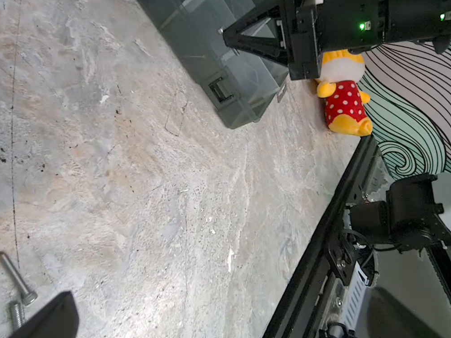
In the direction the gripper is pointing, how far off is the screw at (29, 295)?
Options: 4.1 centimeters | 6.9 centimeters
6.9 centimeters
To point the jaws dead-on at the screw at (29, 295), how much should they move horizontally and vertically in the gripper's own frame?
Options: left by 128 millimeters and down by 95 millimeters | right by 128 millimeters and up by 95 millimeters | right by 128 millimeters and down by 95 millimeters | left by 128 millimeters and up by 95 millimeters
left by 128 millimeters and down by 95 millimeters
